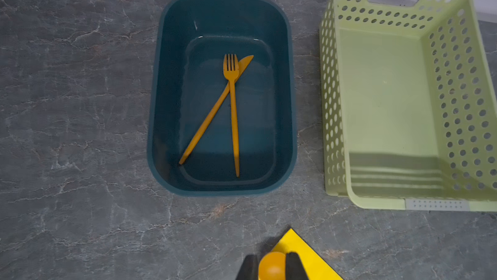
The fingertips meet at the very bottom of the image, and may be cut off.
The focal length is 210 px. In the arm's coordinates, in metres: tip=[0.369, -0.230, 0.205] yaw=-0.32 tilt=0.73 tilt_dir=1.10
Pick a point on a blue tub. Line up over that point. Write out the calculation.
Blue tub: at (211, 25)
Spot straight below the gripper: (246, 228)
Error right in the image ≈ -0.057 m
Error up in the image ≈ 0.271 m
Image right, in the arm's axes = (cos(yaw), sin(yaw)) = (cos(-0.32), sin(-0.32)) = (0.949, -0.315)
Image up, in the arm's axes = (-sin(yaw), cos(yaw)) = (0.315, 0.949)
Move = error right × image right + error up × image up = -0.057 × (0.949, -0.315) + 0.271 × (0.315, 0.949) = (0.031, 0.275) m
Target = tip + move = (0.369, -0.230) + (0.031, 0.275) = (0.400, 0.045) m
Distance to move = √(0.031² + 0.275²) = 0.277 m
Lined up before moving (within 0.02 m)? 0.277 ≥ 0.02, so no
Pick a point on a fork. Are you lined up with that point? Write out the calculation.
Fork: at (230, 63)
Spot straight below the gripper: (246, 228)
Error right in the image ≈ -0.028 m
Error up in the image ≈ 0.219 m
Image right, in the arm's axes = (cos(yaw), sin(yaw)) = (cos(-0.32), sin(-0.32)) = (0.949, -0.315)
Image up, in the arm's axes = (-sin(yaw), cos(yaw)) = (0.315, 0.949)
Move = error right × image right + error up × image up = -0.028 × (0.949, -0.315) + 0.219 × (0.315, 0.949) = (0.042, 0.217) m
Target = tip + move = (0.369, -0.230) + (0.042, 0.217) = (0.411, -0.013) m
Distance to move = √(0.042² + 0.217²) = 0.221 m
Lined up (within 0.02 m)? 0.221 ≥ 0.02, so no
